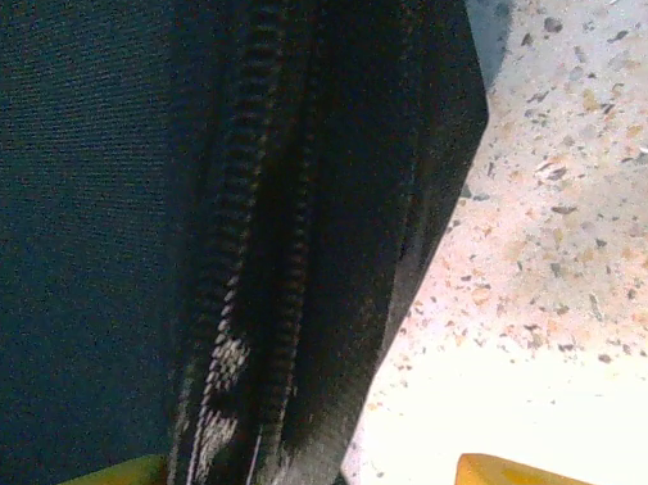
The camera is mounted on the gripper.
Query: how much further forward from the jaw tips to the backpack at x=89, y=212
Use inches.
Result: 3.5 inches
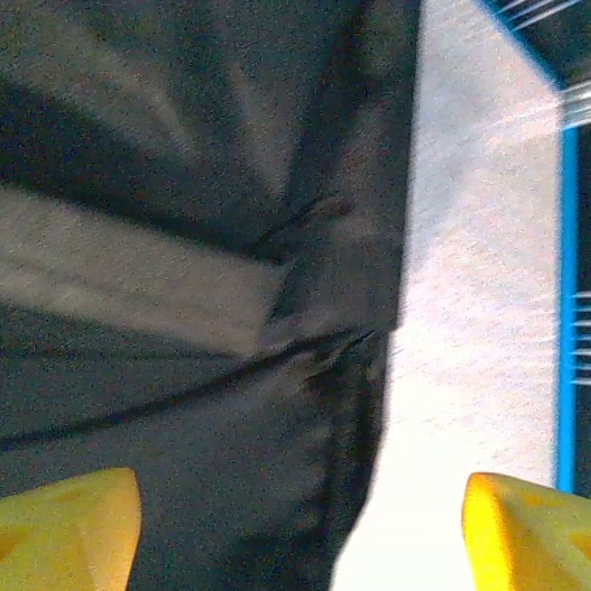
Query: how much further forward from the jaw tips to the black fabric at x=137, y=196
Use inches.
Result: 3.3 inches
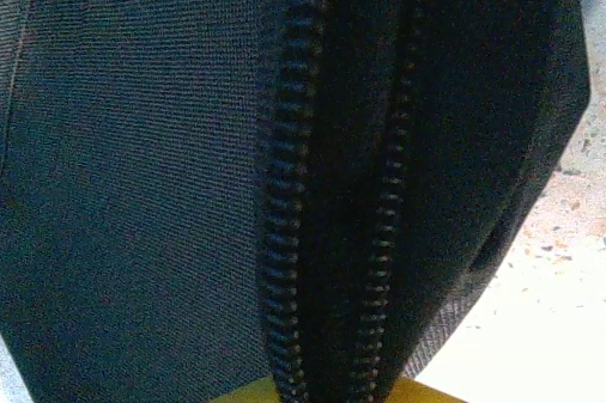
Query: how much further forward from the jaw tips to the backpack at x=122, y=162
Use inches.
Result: 4.0 inches
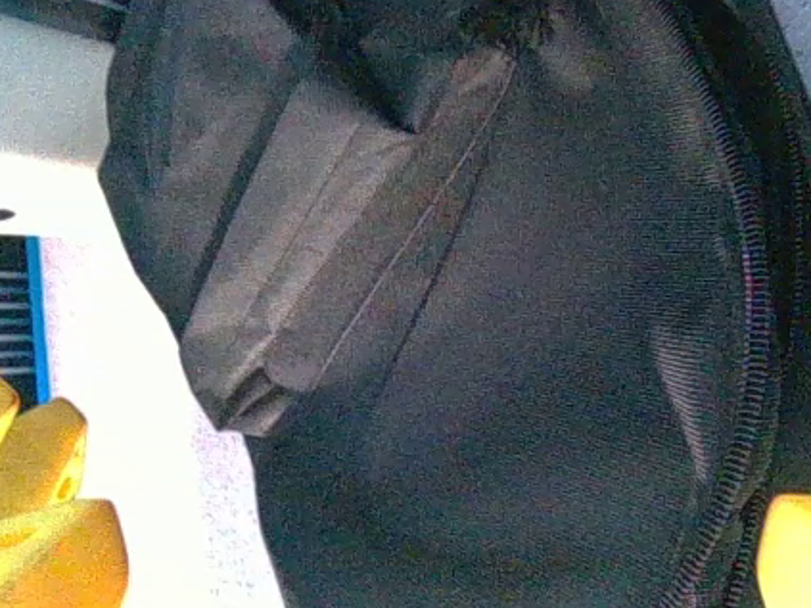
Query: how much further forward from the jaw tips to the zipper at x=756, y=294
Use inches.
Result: 2.9 inches
